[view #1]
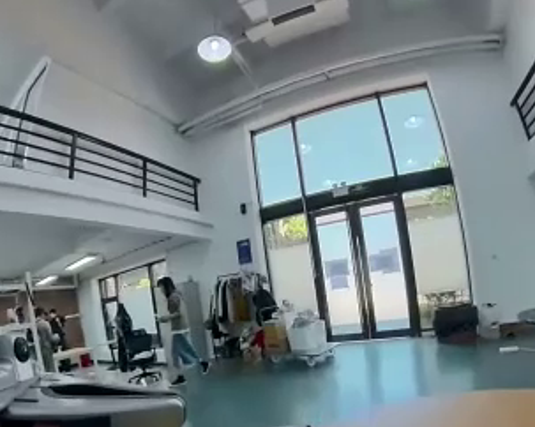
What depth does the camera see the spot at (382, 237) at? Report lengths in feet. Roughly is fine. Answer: 13 feet.
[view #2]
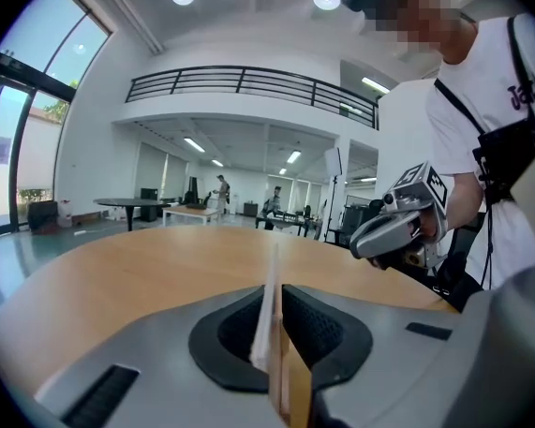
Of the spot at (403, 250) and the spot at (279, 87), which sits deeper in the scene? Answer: The spot at (279, 87).
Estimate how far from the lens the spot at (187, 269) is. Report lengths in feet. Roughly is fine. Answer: 1 foot.
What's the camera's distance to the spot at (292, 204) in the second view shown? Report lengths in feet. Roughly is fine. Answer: 16 feet.
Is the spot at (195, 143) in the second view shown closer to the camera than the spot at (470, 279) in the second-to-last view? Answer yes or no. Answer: No.
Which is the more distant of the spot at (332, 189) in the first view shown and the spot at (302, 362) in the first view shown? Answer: The spot at (332, 189) in the first view shown.
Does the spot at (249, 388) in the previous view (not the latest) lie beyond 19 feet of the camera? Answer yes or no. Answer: No.
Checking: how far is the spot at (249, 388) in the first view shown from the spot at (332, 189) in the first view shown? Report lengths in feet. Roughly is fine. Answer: 11 feet.
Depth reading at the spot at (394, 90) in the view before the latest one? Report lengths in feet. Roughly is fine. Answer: 14 feet.
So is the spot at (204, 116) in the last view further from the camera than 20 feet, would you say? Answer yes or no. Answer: No.
